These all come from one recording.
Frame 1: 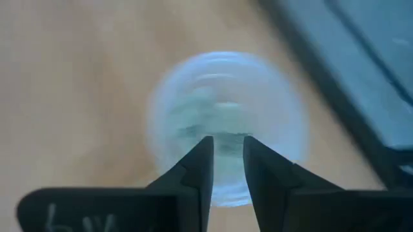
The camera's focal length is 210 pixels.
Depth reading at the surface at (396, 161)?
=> The camera is 0.232 m from the surface at (396, 161).
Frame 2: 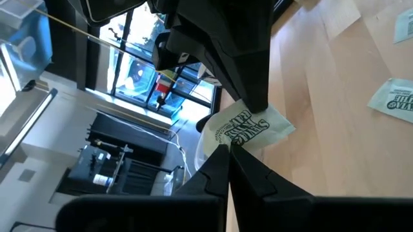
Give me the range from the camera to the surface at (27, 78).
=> I'd say 3.264 m.
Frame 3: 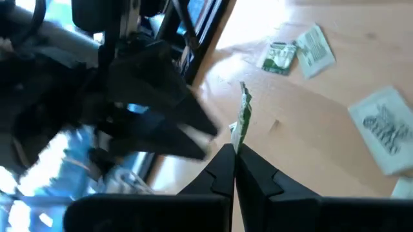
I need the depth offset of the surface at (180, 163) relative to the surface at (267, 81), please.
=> Around 0.167 m deeper.
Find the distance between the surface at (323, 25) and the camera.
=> Roughly 0.234 m.
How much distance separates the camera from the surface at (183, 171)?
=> I'd estimate 0.426 m.
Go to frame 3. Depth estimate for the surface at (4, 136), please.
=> Approximately 0.106 m.
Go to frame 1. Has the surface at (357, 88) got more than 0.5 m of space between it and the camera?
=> No.
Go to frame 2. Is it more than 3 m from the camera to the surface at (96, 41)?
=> Yes.
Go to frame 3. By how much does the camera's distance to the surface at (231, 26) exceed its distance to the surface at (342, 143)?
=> Looks like 0.238 m.
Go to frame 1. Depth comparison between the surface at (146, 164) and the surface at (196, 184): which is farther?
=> That would be the surface at (146, 164).
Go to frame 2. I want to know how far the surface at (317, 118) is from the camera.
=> Maybe 0.274 m.
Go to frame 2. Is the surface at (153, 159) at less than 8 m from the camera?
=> Yes.
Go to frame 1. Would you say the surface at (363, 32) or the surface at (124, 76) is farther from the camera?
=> Probably the surface at (363, 32).
